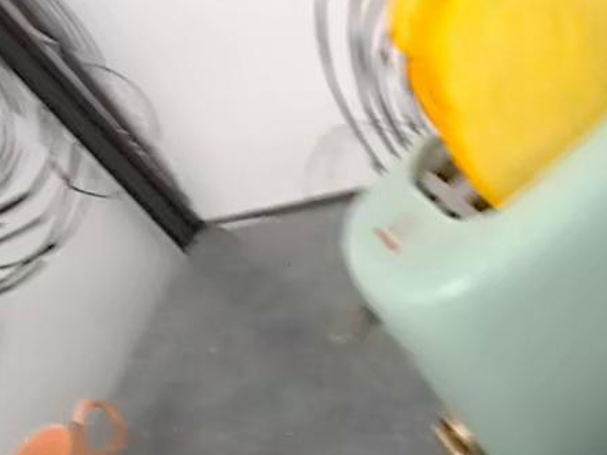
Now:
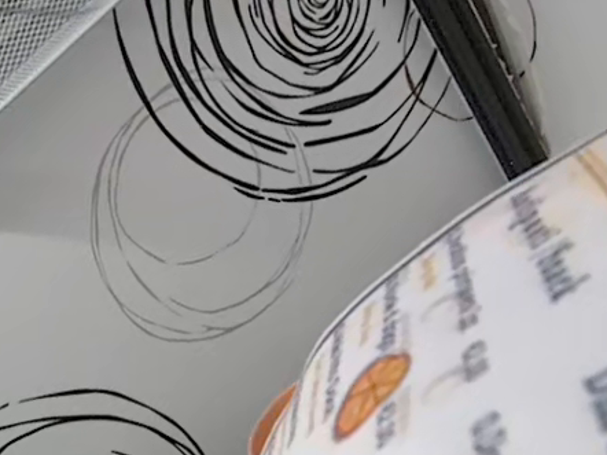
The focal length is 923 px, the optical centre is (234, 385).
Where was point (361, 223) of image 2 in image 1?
[50, 302]
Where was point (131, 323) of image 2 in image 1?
out of view
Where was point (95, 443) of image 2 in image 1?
out of view
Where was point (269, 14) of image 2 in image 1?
out of view
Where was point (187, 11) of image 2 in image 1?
out of view
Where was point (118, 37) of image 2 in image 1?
out of view
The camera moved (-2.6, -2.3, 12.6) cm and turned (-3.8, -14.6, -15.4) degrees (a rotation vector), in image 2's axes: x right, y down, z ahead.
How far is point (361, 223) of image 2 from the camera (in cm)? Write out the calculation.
In image 1: (50, 302)
Lens distortion: small, but non-square pixels can throw off triangulation
Depth by eye: about 81.4 cm
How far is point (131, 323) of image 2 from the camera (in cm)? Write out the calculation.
In image 1: out of view, so can't triangulate
Depth by eye: about 75.1 cm
